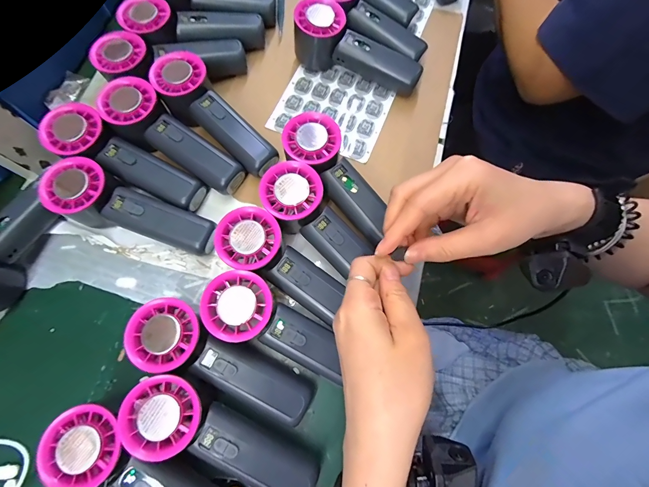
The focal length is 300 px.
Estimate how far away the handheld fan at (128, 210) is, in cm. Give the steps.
Endpoints: (40, 177), (213, 246)
True size ≈ 18.4 cm
Size in the image = √((213 - 40)² + (246 - 177)²) = 186 px
Depth = focal length · true size / size in the image = 300 · 18.4 / 186 = 29.7 cm
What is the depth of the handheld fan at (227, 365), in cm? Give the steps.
Endpoints: (126, 324), (314, 394)
True size ≈ 16.8 cm
Size in the image = √((314 - 126)² + (394 - 324)²) = 201 px
Depth = focal length · true size / size in the image = 300 · 16.8 / 201 = 25.1 cm
